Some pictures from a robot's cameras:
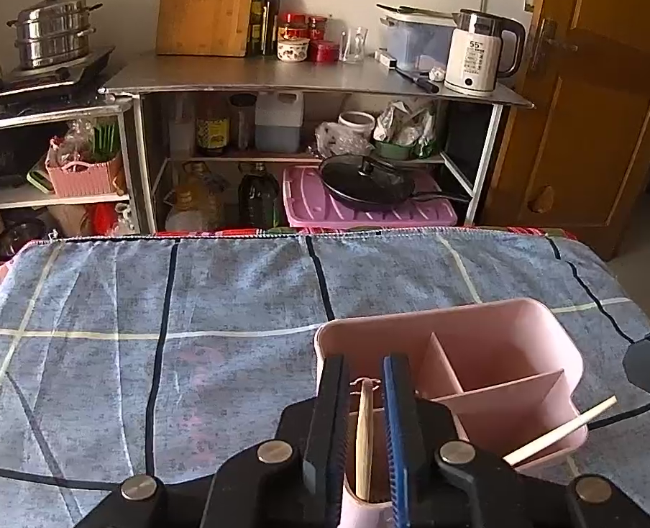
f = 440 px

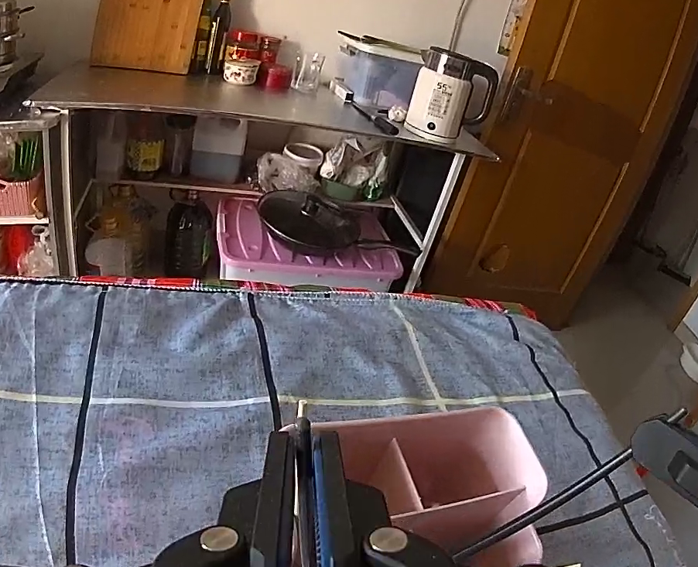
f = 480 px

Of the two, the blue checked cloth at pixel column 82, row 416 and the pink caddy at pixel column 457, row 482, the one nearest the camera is the pink caddy.
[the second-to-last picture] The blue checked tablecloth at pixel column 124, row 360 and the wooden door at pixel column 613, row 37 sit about 63.4 inches from each other.
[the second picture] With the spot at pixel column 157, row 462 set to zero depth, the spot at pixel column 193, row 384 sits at 2.9 inches.
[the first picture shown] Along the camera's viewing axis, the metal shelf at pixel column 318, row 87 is 42.1 inches out.
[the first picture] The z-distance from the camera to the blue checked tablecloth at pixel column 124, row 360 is 14.5 inches.
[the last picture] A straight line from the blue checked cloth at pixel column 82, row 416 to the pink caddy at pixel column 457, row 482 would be 11.4 inches long.
